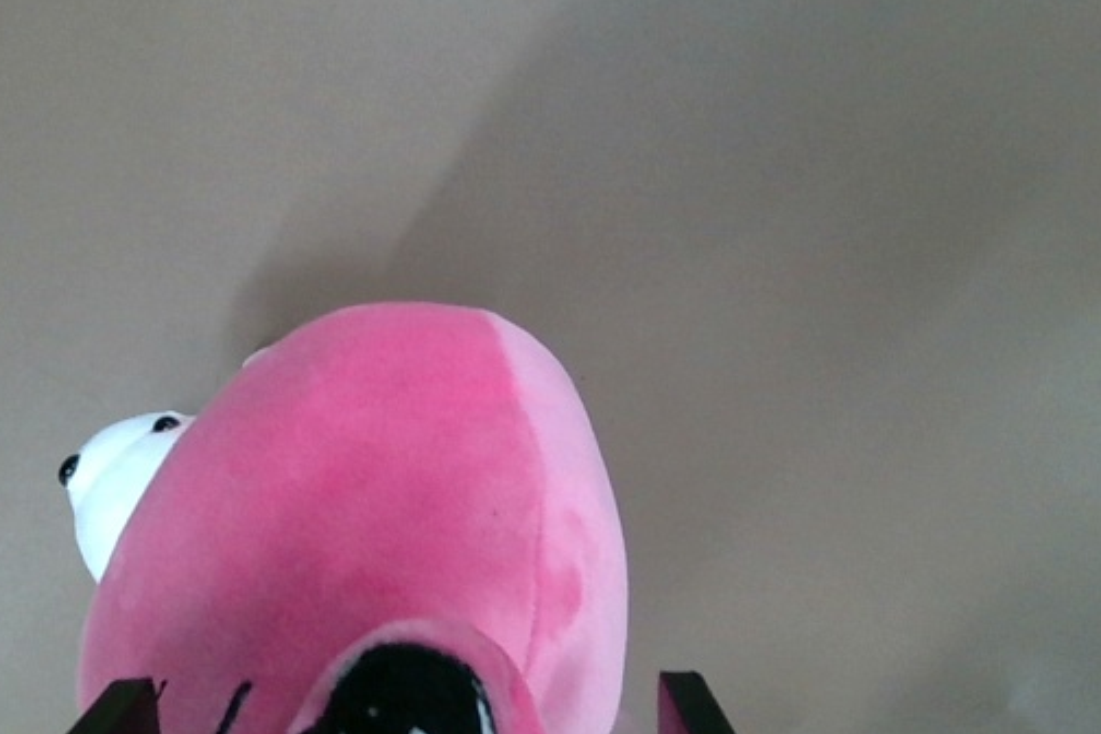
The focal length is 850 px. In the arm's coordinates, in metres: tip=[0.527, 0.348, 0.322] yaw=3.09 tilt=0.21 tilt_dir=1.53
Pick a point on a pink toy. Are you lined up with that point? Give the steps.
Pink toy: at (363, 577)
Going straight down, the gripper lands at: (408, 686)
Offset right in the picture ≈ -0.010 m
Offset up in the picture ≈ 0.013 m
Picture right, in the arm's axes = (cos(yaw), sin(yaw)) = (cos(3.09), sin(3.09)) = (-0.999, 0.052)
Picture up, in the arm's axes = (-sin(yaw), cos(yaw)) = (-0.052, -0.999)
Move = offset right × picture right + offset up × picture up = -0.010 × (-0.999, 0.052) + 0.013 × (-0.052, -0.999) = (0.009, -0.014) m
New position = tip + move = (0.527, 0.348) + (0.009, -0.014) = (0.536, 0.334) m
Length of the move = √(0.009² + (-0.014)²) = 0.017 m
Lined up (within 0.02 m)? 0.017 < 0.02, so yes
